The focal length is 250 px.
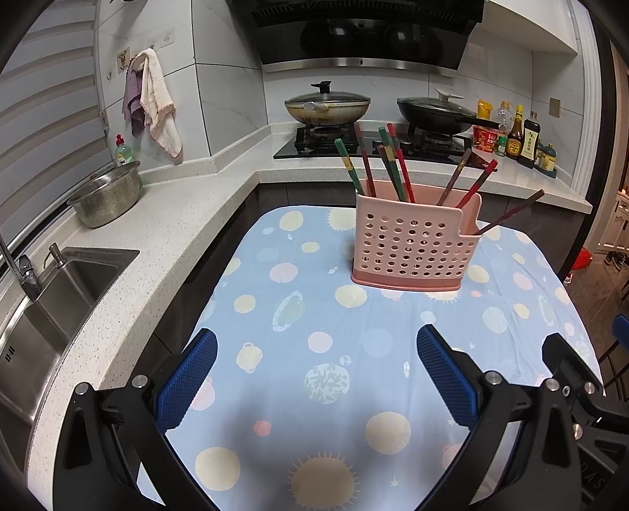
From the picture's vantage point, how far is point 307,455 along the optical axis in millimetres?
183

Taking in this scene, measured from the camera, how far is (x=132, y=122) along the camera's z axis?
1.705ft

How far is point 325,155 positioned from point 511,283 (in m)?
0.61

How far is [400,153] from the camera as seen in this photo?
29.7cm

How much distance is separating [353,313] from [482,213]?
611 millimetres

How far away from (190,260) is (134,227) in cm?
23.8

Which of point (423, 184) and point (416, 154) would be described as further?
point (416, 154)

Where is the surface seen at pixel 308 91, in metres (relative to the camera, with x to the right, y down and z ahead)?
(-0.030, -0.776, 0.971)

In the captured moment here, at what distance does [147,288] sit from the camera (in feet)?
0.97

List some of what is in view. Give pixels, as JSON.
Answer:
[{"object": "sink", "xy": [57, 291]}, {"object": "steel colander", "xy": [105, 192]}]

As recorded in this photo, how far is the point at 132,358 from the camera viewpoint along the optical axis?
233mm

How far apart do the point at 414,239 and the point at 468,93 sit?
1.12 metres

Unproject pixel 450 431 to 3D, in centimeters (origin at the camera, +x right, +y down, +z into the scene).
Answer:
(14.7, 19.0, 18.1)

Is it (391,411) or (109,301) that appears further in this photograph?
(109,301)

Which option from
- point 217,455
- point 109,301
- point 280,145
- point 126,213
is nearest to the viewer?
point 217,455

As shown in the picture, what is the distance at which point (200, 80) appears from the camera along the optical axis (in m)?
0.51

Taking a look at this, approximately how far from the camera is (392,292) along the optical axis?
0.35m

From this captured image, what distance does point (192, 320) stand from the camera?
398 millimetres
